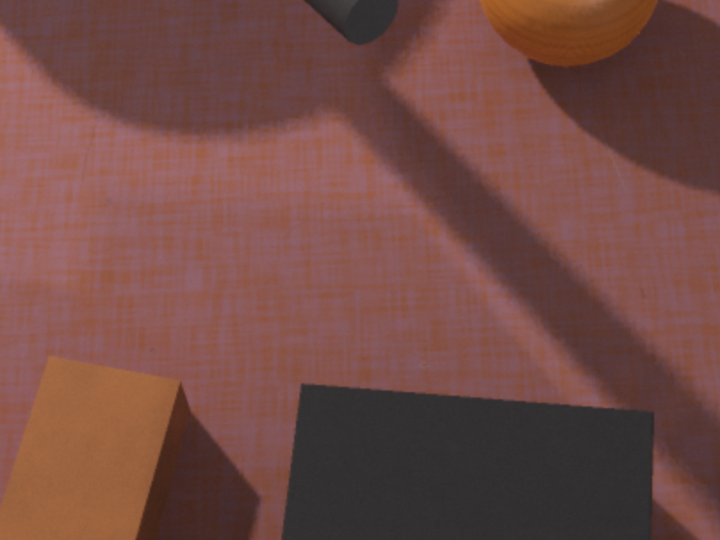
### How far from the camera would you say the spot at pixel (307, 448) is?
0.520 m

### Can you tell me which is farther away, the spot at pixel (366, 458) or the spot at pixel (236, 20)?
The spot at pixel (236, 20)

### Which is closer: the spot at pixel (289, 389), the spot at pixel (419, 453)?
The spot at pixel (419, 453)

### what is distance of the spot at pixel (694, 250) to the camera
0.620 m

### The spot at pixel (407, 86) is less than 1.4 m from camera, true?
Yes

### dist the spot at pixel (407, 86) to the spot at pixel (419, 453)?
0.192 m

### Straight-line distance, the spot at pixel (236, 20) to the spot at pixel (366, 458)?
0.232 m

